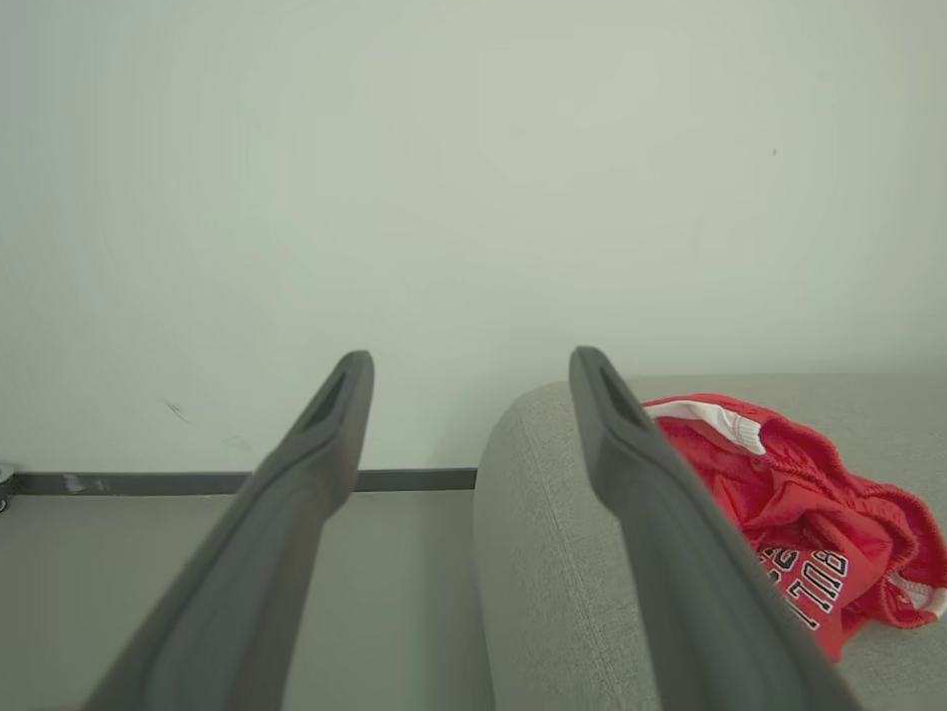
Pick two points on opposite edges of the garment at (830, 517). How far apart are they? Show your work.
True span ≈ 15.8 cm
Opposite edges: (745, 402), (912, 628)
Span in pixels = √((912 - 745)² + (628 - 402)²) = 281 px
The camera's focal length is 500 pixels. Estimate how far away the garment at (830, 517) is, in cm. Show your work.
Distance = focal length × true span / span in pixels = 500 × 15.8 / 281 = 28.1 cm
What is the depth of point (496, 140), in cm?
62.2
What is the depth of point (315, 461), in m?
0.080
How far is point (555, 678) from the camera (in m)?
0.342
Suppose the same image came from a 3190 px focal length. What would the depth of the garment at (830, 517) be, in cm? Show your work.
Distance = focal length × true span / span in pixels = 3190 × 15.8 / 281 = 179.4 cm
